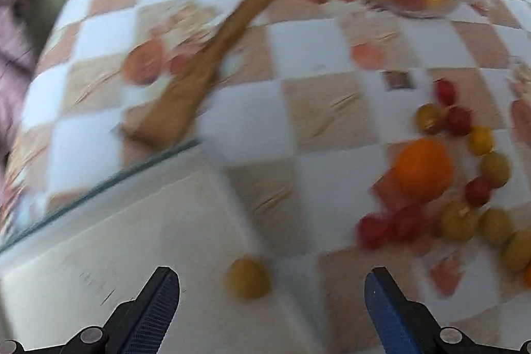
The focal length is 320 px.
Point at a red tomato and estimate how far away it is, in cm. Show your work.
Position in the image: (372, 230)
Opposite edges: (372, 213), (372, 249)
Size in the image = 249 − 213 = 36 px
True size ≈ 2.1 cm
Depth = focal length × true size / size in the image = 320 × 2.1 / 36 = 18.7 cm
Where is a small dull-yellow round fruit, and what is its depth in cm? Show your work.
Position in the image: (246, 276)
Opposite edges: (225, 286), (268, 272)
Size in the image = √((268 − 225)² + (286 − 272)²) = 45 px
True size ≈ 2.4 cm
Depth = focal length × true size / size in the image = 320 × 2.4 / 45 = 17.1 cm
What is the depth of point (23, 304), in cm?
16.6
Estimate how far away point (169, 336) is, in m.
0.17
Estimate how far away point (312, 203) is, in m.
0.20
